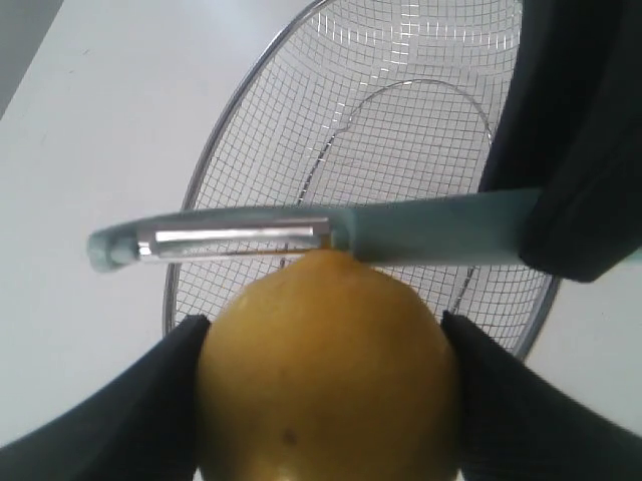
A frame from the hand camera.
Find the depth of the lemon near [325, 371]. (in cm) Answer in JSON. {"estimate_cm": 8.6}
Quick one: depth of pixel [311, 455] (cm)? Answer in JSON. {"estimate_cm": 8.2}
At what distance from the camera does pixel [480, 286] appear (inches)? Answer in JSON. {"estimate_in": 11.4}
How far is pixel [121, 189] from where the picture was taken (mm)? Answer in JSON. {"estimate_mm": 428}
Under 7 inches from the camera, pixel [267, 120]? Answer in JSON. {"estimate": false}
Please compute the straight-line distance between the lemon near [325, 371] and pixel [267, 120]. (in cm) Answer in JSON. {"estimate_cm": 28.5}
